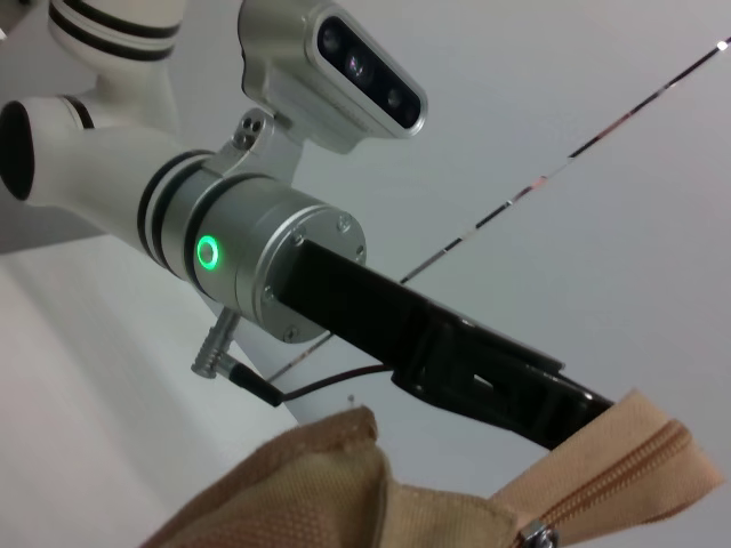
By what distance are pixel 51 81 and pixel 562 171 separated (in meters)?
0.519

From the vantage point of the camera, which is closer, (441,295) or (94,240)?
(94,240)

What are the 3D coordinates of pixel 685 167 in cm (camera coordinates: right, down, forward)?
(27.6, -9.6, 61.8)

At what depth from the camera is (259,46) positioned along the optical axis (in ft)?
1.147

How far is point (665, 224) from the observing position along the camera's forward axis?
2.058 feet

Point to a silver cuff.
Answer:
[247, 256]

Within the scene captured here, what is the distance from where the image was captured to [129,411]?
48.8 centimetres

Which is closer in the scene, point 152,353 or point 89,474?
point 89,474

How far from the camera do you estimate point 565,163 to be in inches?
25.08

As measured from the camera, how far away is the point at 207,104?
27.01 inches

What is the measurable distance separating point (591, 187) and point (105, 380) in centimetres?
44.1

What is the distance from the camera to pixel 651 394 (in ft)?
2.130

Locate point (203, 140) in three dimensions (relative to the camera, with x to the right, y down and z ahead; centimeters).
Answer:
(-16.9, -13.5, 69.3)

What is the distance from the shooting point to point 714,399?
63.8 centimetres

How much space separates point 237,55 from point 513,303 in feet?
1.176

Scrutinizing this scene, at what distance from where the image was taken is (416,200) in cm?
66.8

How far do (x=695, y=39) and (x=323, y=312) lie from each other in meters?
0.465

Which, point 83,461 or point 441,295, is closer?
point 83,461
